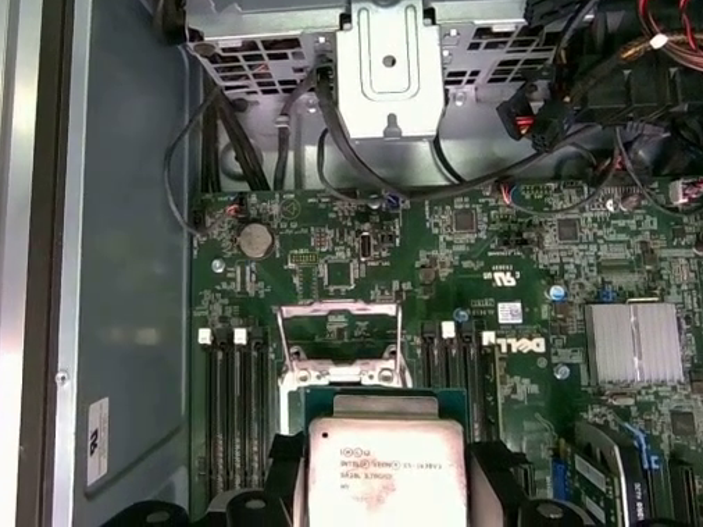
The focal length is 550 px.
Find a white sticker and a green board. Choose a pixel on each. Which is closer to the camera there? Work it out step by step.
White sticker: at (96, 442), depth: about 21.5 cm
Green board: at (475, 256), depth: about 31.8 cm
Depths: 21.5 < 31.8
Closer: white sticker
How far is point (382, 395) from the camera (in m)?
0.153
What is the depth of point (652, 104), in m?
0.249
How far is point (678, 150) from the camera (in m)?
0.311
